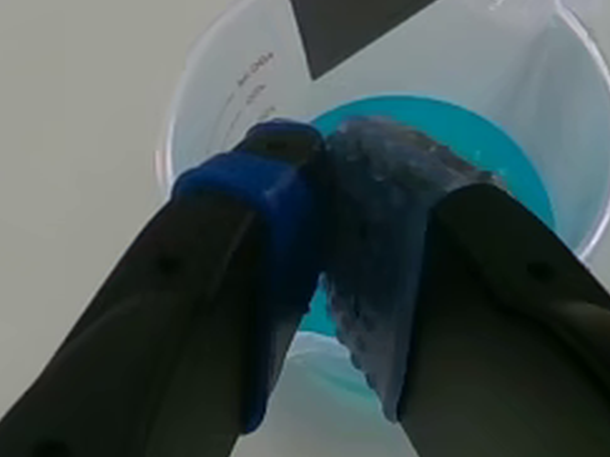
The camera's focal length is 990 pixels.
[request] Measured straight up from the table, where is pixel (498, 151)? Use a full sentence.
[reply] Measured up from the table, pixel (498, 151) is at 3.1 cm.
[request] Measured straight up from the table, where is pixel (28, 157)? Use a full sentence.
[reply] Measured up from the table, pixel (28, 157) is at 0.0 cm.
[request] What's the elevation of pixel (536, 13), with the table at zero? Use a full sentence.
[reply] Relative to the table, the height of pixel (536, 13) is 7.5 cm.
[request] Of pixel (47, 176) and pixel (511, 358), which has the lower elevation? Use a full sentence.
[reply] The one that's lower is pixel (47, 176).
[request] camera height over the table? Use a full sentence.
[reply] The lens's height over the table is 27.3 cm.
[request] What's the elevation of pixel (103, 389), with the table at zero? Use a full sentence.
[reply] Pixel (103, 389) is 20.1 cm above the table.
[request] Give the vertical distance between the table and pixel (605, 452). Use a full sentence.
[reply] Relative to the table, the height of pixel (605, 452) is 19.4 cm.
